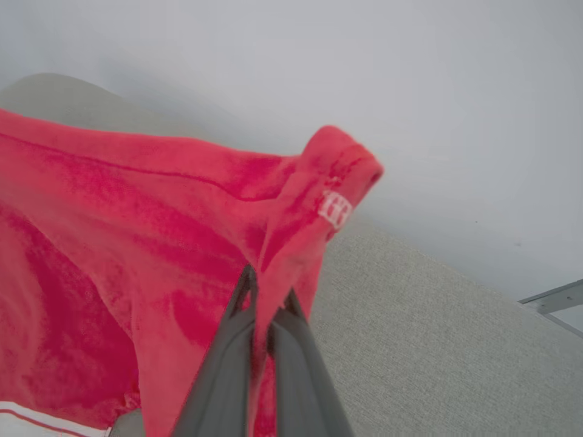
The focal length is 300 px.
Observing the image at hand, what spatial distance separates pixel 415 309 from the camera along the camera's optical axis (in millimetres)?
355

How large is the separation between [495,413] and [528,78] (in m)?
0.336

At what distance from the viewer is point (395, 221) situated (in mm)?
582

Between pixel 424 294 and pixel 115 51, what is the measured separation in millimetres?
661

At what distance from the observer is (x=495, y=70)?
1.063 feet

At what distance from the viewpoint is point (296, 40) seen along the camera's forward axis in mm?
383

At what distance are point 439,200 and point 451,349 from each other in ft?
0.801

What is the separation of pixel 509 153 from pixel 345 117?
0.675 ft

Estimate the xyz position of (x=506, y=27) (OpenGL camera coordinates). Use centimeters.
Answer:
(19.6, 17.5, -28.8)

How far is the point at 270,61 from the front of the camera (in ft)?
1.382

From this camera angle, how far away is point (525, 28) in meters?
0.284

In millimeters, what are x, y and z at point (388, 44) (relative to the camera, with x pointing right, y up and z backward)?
(107, 193, -342)

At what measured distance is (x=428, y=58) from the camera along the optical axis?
1.115 ft

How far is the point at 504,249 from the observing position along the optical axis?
0.530 meters

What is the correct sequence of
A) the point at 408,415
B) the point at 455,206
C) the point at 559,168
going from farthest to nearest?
the point at 455,206 → the point at 559,168 → the point at 408,415

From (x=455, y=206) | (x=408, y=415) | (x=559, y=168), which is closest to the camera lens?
(x=408, y=415)

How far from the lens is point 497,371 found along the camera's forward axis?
0.338 m

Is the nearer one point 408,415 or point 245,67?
point 408,415

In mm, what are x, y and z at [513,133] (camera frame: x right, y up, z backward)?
(255, 99, -372)

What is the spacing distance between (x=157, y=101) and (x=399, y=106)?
1.564ft

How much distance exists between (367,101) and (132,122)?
1.174ft

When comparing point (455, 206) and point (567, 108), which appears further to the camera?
point (455, 206)
